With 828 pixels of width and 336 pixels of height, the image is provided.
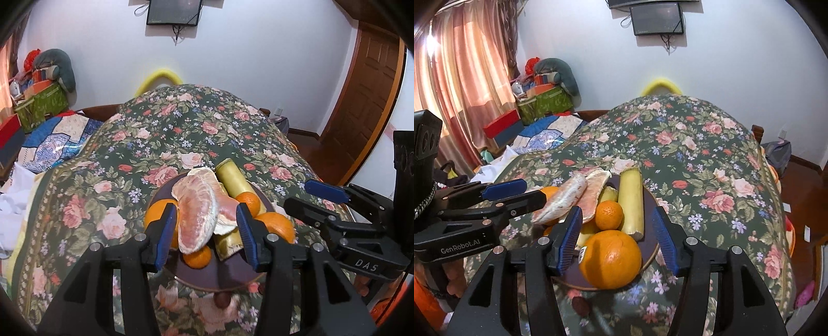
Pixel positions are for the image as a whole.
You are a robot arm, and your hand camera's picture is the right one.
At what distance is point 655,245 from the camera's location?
17.7cm

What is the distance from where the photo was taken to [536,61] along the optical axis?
1.395 metres

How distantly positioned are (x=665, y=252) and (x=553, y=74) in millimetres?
1728

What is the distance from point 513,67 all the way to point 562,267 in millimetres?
2239

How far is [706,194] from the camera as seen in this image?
9.58 inches

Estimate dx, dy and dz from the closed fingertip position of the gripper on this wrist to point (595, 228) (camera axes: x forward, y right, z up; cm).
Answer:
(6.0, -2.7, -3.5)

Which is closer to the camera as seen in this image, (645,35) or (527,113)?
(645,35)

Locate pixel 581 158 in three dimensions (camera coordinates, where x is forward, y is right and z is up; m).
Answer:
(0.402, -0.088, 0.035)

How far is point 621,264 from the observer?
0.424 feet

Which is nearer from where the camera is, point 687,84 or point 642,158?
point 642,158

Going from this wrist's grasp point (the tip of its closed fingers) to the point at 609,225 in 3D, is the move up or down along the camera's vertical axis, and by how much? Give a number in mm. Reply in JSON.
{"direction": "down", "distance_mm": 23}

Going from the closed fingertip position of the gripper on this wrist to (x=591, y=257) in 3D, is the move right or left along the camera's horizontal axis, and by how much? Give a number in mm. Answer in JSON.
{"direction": "left", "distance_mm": 25}

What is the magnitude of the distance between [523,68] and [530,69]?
216 mm

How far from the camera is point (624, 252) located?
0.136 metres

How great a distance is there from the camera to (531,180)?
308 millimetres

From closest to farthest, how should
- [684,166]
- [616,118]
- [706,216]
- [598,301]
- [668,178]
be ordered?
[598,301]
[706,216]
[668,178]
[684,166]
[616,118]

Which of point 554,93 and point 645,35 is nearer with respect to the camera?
point 645,35

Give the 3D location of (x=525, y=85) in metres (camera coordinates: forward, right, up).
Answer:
(1.402, -1.013, 0.962)

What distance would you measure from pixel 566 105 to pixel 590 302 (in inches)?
69.01

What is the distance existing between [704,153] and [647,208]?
216mm

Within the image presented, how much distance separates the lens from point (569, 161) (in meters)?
0.379

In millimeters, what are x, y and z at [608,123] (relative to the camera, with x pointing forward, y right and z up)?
(569, -31, 177)

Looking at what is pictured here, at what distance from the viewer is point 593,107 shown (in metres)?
1.639

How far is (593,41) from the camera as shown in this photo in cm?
111.6

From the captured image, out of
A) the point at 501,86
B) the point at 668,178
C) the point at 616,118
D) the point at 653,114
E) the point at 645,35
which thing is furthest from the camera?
the point at 501,86

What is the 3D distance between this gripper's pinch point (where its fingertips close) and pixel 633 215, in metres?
0.069

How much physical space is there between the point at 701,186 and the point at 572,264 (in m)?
0.246
